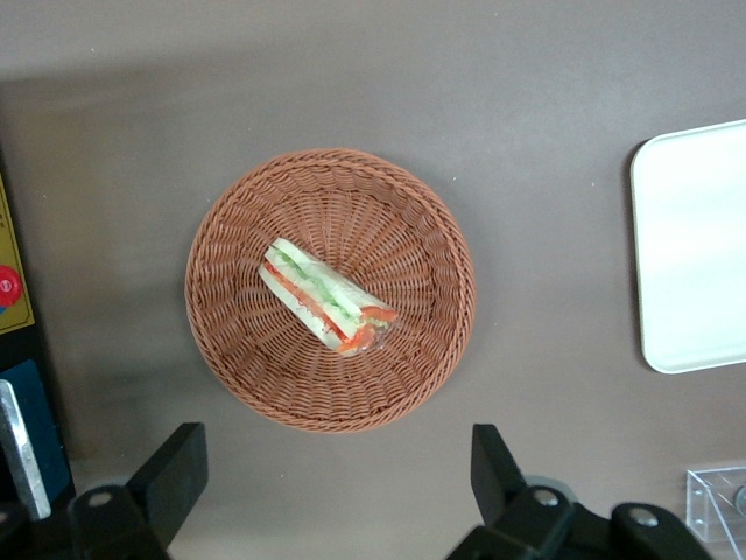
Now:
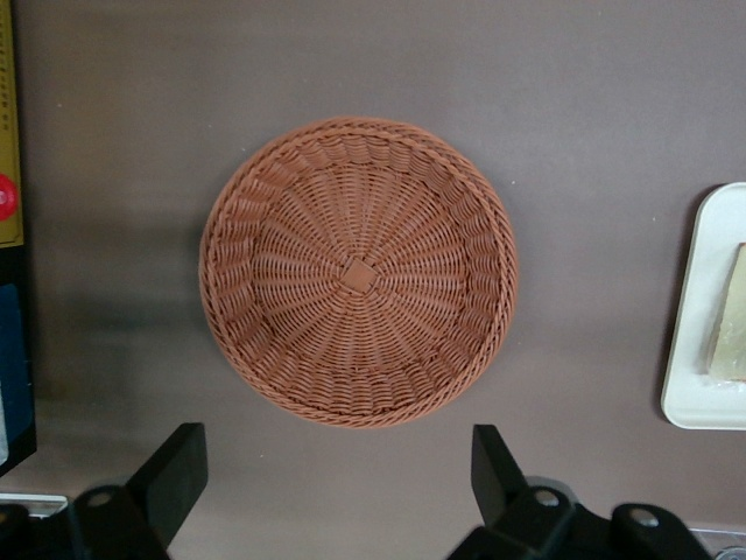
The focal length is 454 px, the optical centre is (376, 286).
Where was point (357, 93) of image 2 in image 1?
[297, 130]
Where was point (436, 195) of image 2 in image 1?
[386, 205]
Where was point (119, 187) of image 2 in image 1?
[107, 256]
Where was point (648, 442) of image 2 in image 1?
[641, 394]
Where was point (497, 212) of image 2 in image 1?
[439, 209]
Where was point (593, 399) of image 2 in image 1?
[578, 363]
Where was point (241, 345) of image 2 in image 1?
[240, 375]
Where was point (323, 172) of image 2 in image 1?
[281, 205]
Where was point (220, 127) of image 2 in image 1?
[184, 185]
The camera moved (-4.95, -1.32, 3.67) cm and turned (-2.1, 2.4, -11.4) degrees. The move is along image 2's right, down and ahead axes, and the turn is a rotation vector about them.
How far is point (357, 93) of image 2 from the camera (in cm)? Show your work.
Match in image 1: (297, 130)
Lens distortion: small
Without the rotation = (297, 130) rotated by (2.1, -2.4, 11.4) degrees = (311, 95)
Disparity in x = 311 - 357 = -46 px
Pixels from centre = 311 - 376 = -65 px
Depth = (focal length · move right - pixels from centre · move ahead) / disparity = (454 · (-4.95) - (-65) · 3.67) / (-46) = (-2247.3 - (-238.55)) / (-46) = -2008.75 / (-46) = 43.7 cm
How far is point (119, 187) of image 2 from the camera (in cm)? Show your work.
Match in image 1: (107, 256)
Lens distortion: small
Without the rotation = (107, 256) rotated by (2.1, -2.4, 11.4) degrees = (93, 182)
Disparity in x = 93 - 119 = -26 px
Pixels from centre = 93 - 376 = -283 px
Depth = (focal length · move right - pixels from centre · move ahead) / disparity = (454 · (-4.95) - (-283) · 3.67) / (-26) = (-2247.3 - (-1038.61)) / (-26) = -1208.69 / (-26) = 46.5 cm
